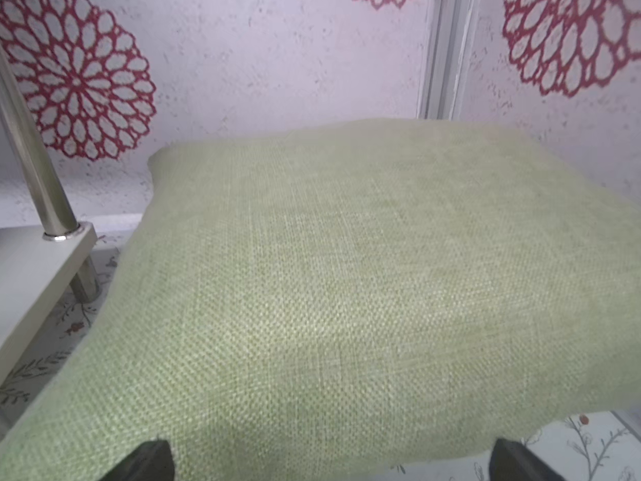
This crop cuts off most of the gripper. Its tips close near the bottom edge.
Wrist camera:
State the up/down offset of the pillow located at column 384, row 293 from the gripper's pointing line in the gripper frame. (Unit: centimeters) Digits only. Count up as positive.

1.0

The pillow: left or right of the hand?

right

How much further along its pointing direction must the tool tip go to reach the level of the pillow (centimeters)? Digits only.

7.0

